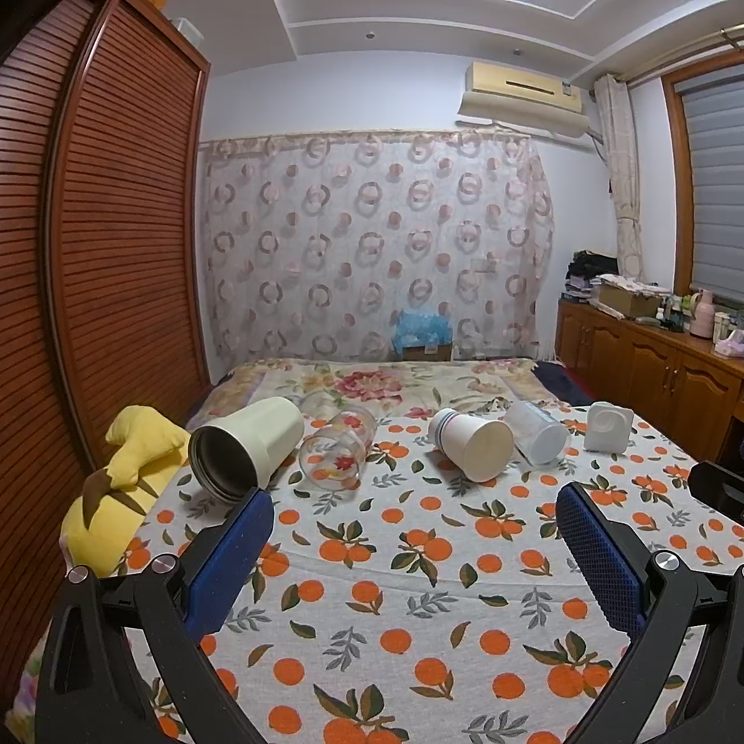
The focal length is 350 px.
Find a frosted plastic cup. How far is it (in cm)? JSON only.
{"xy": [537, 432], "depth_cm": 37.9}
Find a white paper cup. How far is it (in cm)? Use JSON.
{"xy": [472, 444], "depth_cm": 35.1}
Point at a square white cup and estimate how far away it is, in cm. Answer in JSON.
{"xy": [608, 428], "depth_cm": 41.4}
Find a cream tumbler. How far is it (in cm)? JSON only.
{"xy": [248, 451], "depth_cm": 29.2}
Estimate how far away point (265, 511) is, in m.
0.10
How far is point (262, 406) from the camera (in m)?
0.38
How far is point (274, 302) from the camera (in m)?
2.10
